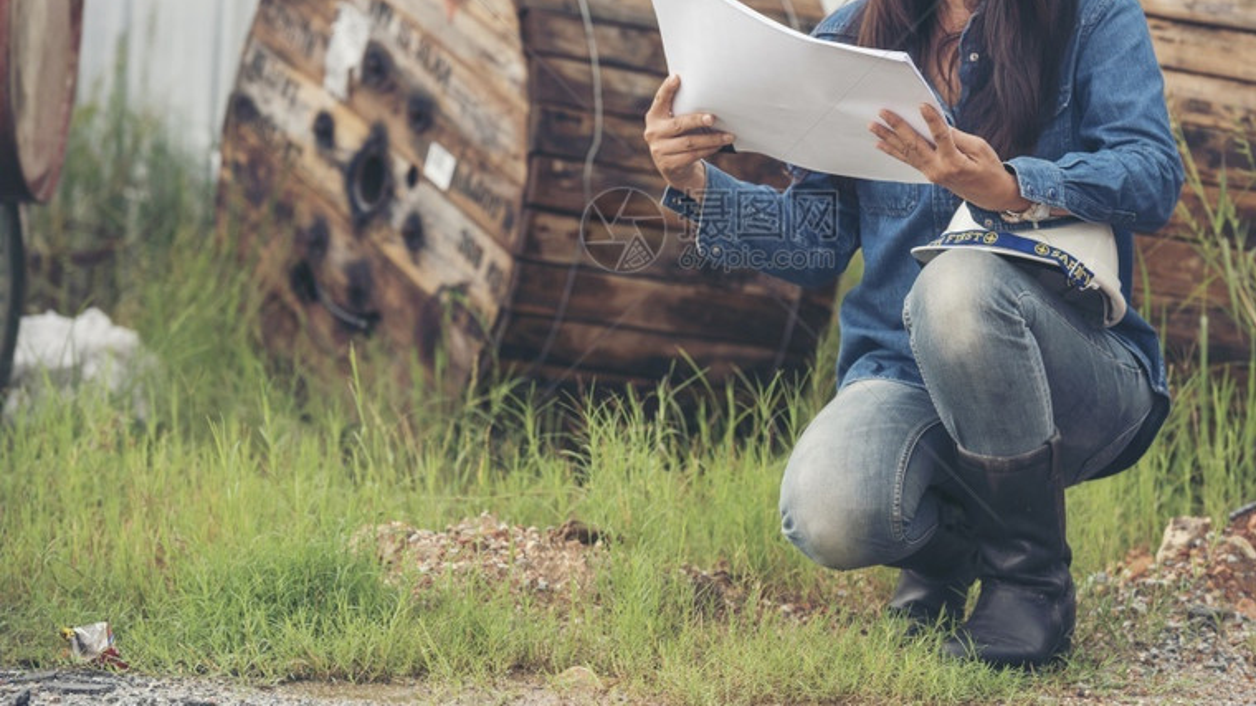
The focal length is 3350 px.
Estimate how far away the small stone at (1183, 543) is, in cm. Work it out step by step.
Endpoints: (1196, 516), (1163, 565)
Real size ≈ 10.7 cm
Size in the image = √((1196 − 1163)² + (565 − 516)²) = 59 px
Distance = focal length × real size ÷ size in the image = 3350 × 10.7 ÷ 59 = 607.5 cm
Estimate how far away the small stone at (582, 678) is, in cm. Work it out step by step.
Endpoints: (551, 678), (605, 684)
Real size ≈ 7.4 cm
Size in the image = √((605 − 551)² + (684 − 678)²) = 54 px
Distance = focal length × real size ÷ size in the image = 3350 × 7.4 ÷ 54 = 459.1 cm
